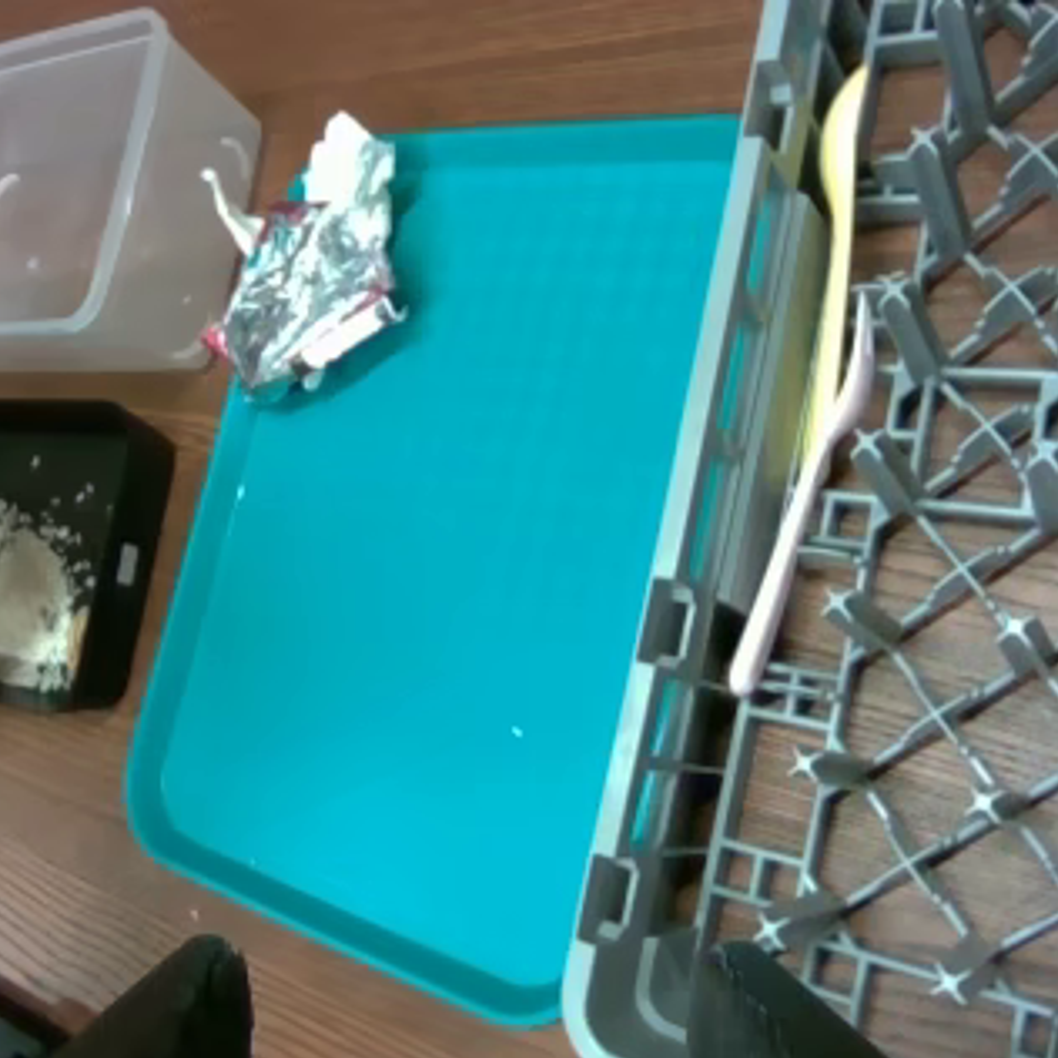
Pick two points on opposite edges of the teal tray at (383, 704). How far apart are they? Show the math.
Physical size ≈ 41.5 cm
Edge pixels: (332, 946), (502, 129)
Apparent size = √((502 − 332)² + (946 − 129)²) = 834 px
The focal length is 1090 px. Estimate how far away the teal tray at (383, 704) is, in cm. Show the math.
Distance = focal length × physical size / apparent size = 1090 × 41.5 / 834 = 54.2 cm
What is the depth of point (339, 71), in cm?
64.5
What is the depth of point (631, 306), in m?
0.507
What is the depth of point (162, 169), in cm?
58.7
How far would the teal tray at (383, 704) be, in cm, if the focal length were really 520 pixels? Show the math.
Distance = focal length × physical size / apparent size = 520 × 41.5 / 834 = 25.9 cm
